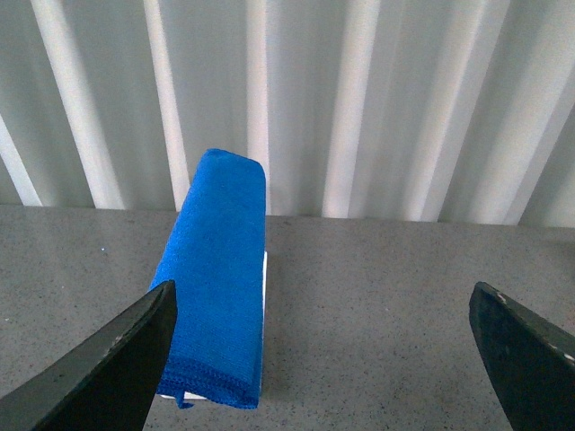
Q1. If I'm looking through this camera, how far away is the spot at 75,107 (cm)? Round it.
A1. Roughly 57 centimeters.

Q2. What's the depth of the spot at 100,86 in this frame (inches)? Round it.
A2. Roughly 22 inches.

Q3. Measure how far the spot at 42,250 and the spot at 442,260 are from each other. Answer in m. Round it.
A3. Roughly 0.65 meters.

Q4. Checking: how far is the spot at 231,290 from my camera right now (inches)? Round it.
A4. Roughly 11 inches.

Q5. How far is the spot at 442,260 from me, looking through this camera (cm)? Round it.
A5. Roughly 60 centimeters.

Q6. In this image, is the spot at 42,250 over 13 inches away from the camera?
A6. Yes.

